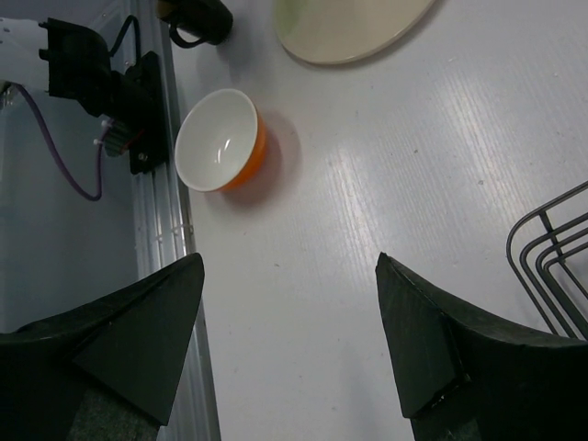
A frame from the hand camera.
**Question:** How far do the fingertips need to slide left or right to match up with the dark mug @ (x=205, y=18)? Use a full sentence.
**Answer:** The side offset from the fingertips to the dark mug @ (x=205, y=18) works out to 4.7 in left.

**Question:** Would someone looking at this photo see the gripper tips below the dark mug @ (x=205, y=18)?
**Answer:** Yes.

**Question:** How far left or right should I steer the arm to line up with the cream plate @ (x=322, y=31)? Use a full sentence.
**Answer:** To be in line with the cream plate @ (x=322, y=31), the fingertips should slide 1.0 in right.

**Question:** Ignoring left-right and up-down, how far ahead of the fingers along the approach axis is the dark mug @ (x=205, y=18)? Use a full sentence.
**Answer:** The along-axis distance from the fingertips to the dark mug @ (x=205, y=18) works out to 15.8 in.

